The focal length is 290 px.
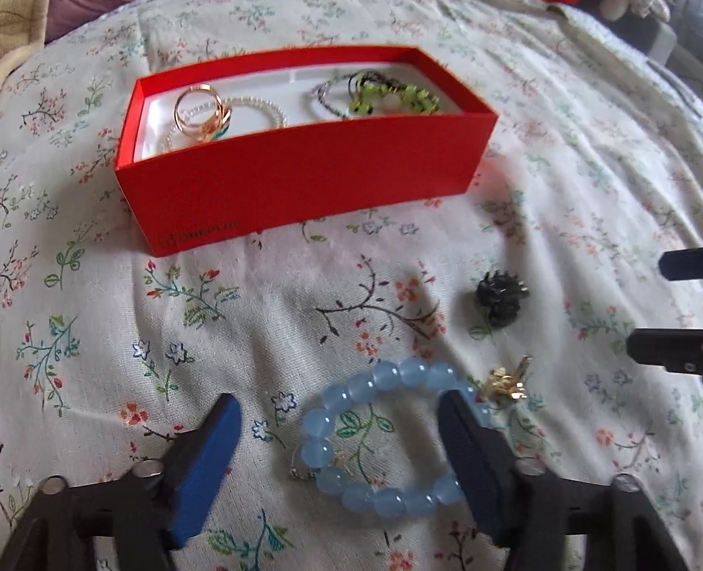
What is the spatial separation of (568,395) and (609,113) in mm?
368

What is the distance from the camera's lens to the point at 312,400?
12.9 cm

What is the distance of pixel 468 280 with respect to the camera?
0.16 meters

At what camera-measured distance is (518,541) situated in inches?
1.95

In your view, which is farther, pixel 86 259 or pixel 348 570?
pixel 86 259

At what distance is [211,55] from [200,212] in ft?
0.69

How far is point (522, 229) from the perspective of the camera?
178 millimetres

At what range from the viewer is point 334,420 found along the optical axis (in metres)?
0.13

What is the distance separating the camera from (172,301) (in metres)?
0.14

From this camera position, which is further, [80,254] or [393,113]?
[393,113]

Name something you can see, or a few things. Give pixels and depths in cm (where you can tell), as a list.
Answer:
- small gold charm (507, 385): 13.9 cm
- gold ring (199, 110)
- red box (304, 184): 15.3 cm
- blue bead bracelet (381, 437)
- floral bedspread (104, 361): 11.9 cm

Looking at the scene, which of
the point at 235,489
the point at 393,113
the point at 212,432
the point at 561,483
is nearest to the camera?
the point at 561,483

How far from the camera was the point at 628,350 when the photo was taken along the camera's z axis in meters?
0.13

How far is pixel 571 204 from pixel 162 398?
0.26 metres

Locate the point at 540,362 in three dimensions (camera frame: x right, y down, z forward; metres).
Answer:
(0.091, 0.036, 0.146)

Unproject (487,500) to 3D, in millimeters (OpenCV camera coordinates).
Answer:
(34, 52, 69)

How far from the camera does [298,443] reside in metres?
0.12
